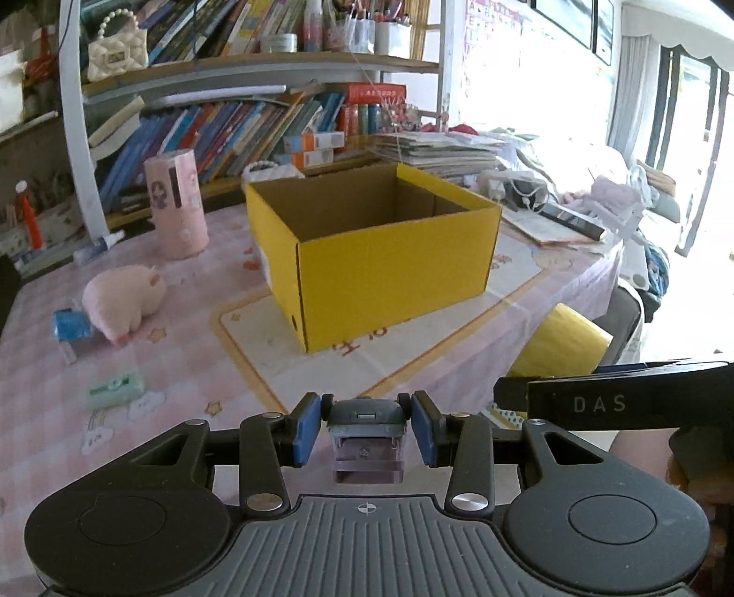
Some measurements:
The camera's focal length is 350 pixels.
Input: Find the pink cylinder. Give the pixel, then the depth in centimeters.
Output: (x=175, y=209), 46 centimeters
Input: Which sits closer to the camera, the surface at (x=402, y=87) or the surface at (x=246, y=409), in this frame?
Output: The surface at (x=246, y=409).
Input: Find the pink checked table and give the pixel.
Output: (x=179, y=366)
